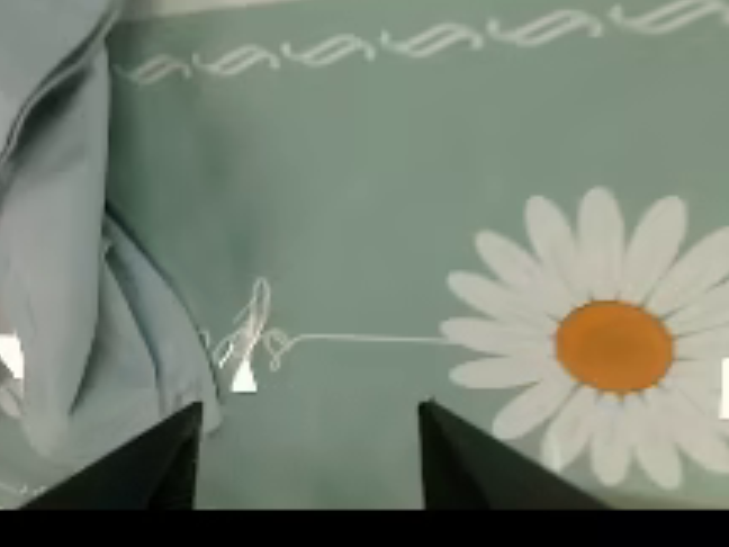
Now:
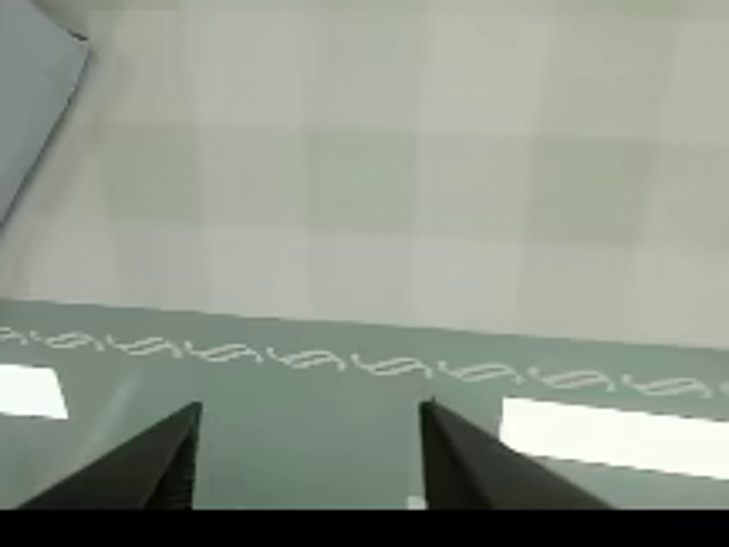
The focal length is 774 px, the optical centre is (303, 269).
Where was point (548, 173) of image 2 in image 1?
out of view
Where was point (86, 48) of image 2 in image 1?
out of view
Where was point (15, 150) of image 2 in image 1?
out of view
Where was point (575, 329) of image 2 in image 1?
out of view
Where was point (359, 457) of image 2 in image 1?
[419, 183]
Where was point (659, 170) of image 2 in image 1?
out of view
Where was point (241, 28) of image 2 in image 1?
out of view
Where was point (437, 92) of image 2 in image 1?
out of view
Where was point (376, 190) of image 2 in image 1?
out of view
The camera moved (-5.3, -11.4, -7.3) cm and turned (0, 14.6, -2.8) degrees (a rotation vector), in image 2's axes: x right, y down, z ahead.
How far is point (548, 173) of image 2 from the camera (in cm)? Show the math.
Same point in image 1: out of view, so can't triangulate
Estimated depth ≈ 27.5 cm
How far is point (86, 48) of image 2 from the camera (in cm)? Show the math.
Same point in image 1: out of view, so can't triangulate
Estimated depth ≈ 27.5 cm
